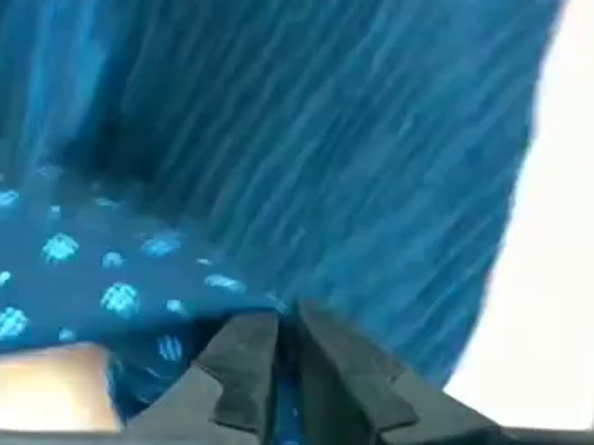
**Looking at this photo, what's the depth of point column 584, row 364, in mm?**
311mm

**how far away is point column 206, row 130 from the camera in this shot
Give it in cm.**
15.7cm

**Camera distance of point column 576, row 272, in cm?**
30.8cm

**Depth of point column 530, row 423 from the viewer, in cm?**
28.5cm

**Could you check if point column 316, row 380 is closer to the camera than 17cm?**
Yes

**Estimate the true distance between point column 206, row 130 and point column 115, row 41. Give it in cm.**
3.4cm

